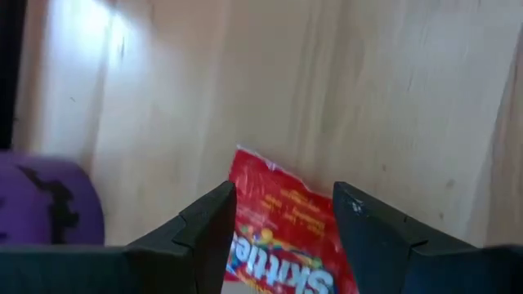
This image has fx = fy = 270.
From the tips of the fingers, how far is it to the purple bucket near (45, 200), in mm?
approx. 144 millimeters
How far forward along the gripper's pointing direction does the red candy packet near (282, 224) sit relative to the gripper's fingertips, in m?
approx. 0.007 meters
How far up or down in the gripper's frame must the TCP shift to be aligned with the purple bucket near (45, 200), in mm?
down: 25 millimeters
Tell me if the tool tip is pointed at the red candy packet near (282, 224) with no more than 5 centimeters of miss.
yep
